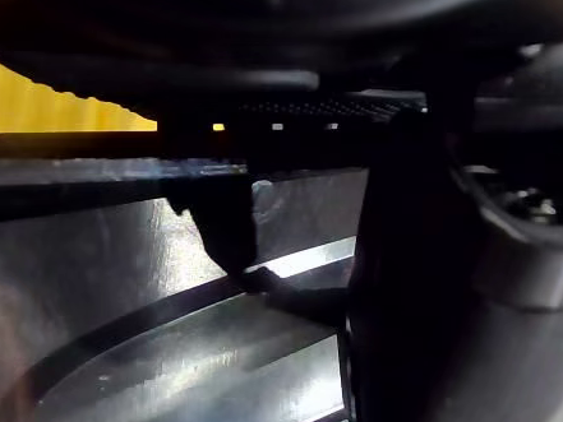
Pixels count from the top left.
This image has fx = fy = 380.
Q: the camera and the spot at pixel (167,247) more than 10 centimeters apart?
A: no
